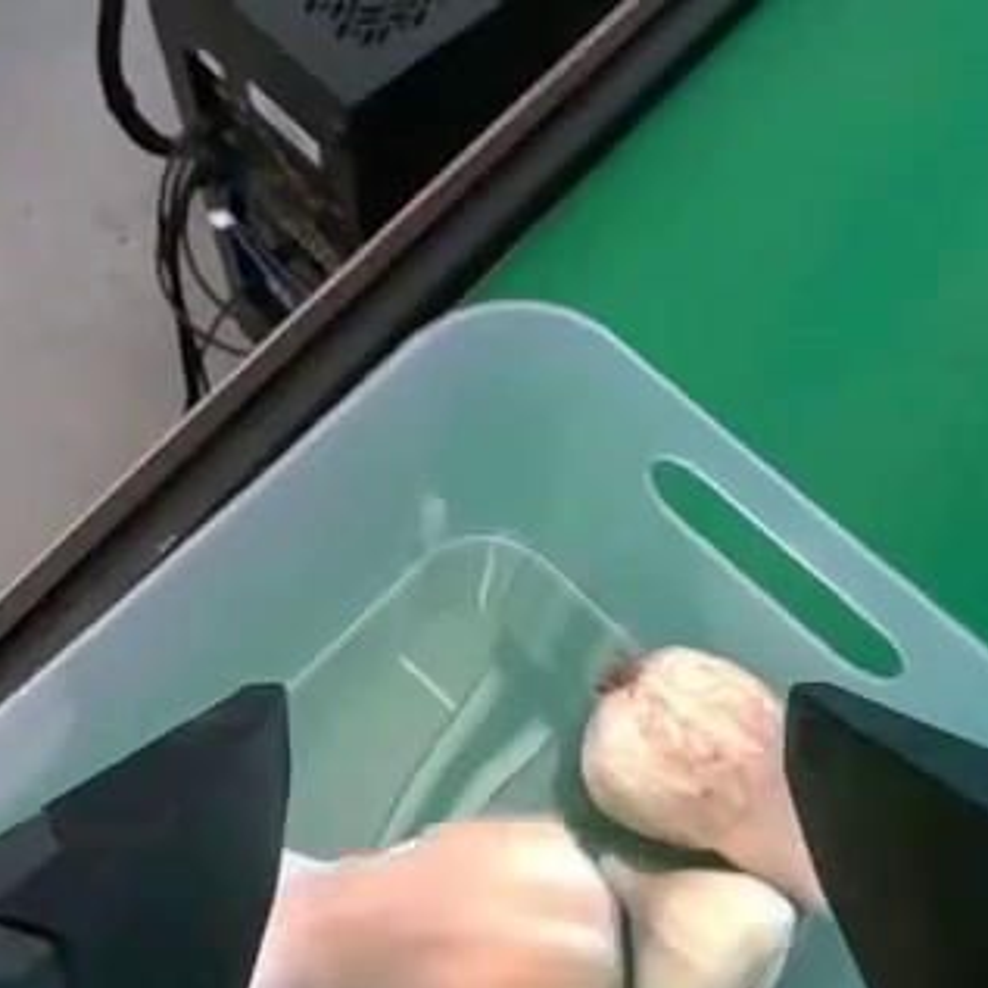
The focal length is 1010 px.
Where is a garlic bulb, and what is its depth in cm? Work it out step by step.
Location: (684, 730)
Opposite edges: (688, 847), (760, 684)
Size in the image = √((760 − 688)² + (847 − 684)²) = 178 px
Actual size ≈ 3.4 cm
Depth = focal length × actual size ÷ size in the image = 1010 × 3.4 ÷ 178 = 19.3 cm
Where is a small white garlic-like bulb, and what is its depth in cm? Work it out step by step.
Location: (484, 917)
Opposite edges: (356, 949), (618, 949)
Size in the image = 618 − 356 = 262 px
Actual size ≈ 4.2 cm
Depth = focal length × actual size ÷ size in the image = 1010 × 4.2 ÷ 262 = 16.2 cm
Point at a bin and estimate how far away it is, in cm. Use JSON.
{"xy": [456, 550], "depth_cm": 24.1}
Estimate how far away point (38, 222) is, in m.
1.251
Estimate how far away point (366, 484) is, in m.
0.183
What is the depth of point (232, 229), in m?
0.877
